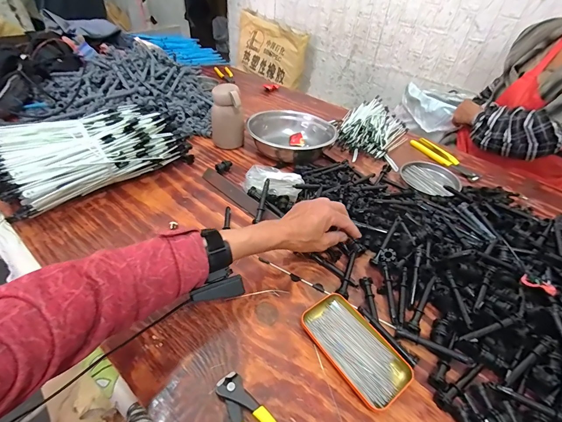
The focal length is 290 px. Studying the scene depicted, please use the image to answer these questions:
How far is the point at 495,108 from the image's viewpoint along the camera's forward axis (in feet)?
3.301

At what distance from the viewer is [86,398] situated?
529 mm

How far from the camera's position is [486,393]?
1.162ft

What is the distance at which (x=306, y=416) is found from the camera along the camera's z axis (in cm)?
34.0

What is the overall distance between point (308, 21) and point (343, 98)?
51.7 cm

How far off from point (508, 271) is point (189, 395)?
20.19 inches

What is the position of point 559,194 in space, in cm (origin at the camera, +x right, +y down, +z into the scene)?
(69.5, -4.1, 73.1)

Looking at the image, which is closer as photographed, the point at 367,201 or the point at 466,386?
the point at 466,386

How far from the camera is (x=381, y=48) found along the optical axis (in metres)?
1.663

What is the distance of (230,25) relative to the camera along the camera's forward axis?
232.3 centimetres

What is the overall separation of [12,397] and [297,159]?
60.4 cm

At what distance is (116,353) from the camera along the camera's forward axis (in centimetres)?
38.0

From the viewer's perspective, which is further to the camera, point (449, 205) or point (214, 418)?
point (449, 205)

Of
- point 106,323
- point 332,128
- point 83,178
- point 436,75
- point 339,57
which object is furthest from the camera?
point 339,57

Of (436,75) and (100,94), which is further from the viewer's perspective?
(436,75)

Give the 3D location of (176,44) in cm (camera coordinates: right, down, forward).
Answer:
(-49.6, -78.8, 139.3)

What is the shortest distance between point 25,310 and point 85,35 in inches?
46.78

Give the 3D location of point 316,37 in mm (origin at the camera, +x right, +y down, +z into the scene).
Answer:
(229, -1108, 1874)

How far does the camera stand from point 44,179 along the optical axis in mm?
505

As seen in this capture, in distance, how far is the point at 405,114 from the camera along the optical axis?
141.4 centimetres

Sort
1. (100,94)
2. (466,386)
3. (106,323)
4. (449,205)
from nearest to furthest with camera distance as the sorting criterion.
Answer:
(106,323) → (466,386) → (449,205) → (100,94)

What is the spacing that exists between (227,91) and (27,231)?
480 millimetres

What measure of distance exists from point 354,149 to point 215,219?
0.433m
